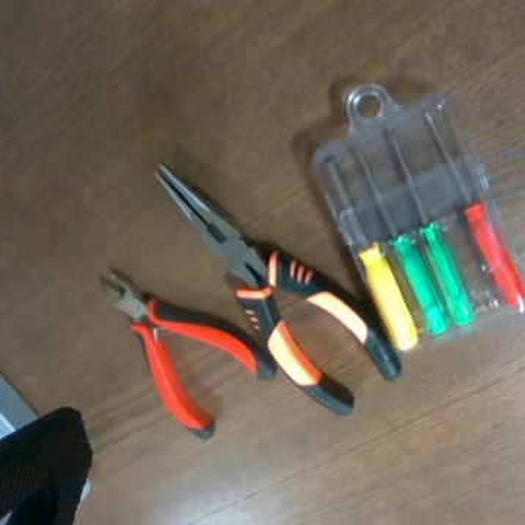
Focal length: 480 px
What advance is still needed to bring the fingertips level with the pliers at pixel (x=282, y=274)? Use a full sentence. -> The approach-axis offset between the TCP and the pliers at pixel (x=282, y=274) is 15.0 centimeters.
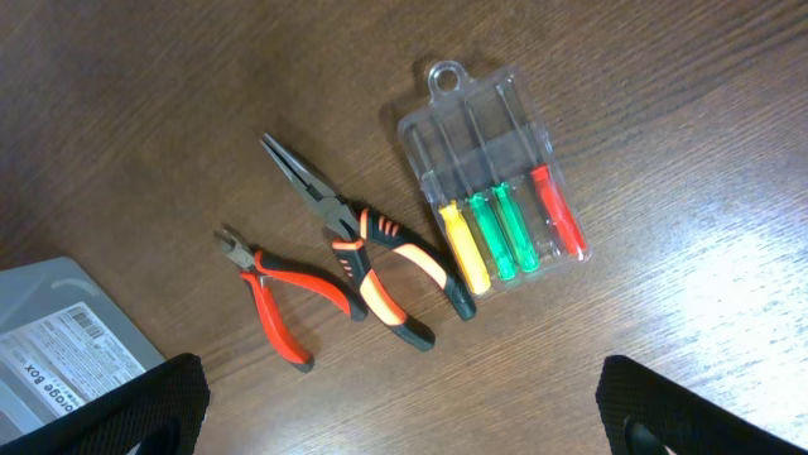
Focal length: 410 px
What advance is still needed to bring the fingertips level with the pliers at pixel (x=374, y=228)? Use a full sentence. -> The approach-axis offset between the TCP and the pliers at pixel (x=374, y=228) is 15.0 centimeters.
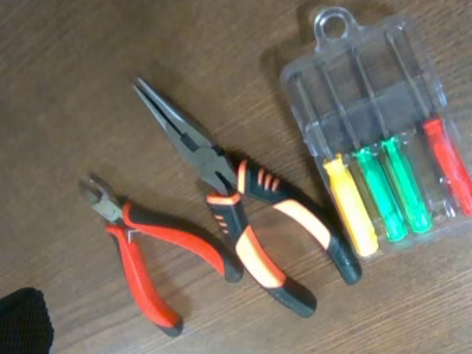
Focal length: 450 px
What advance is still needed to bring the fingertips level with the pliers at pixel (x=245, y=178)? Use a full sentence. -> The approach-axis offset between the TCP and the pliers at pixel (x=245, y=178) is 14.9 centimeters.
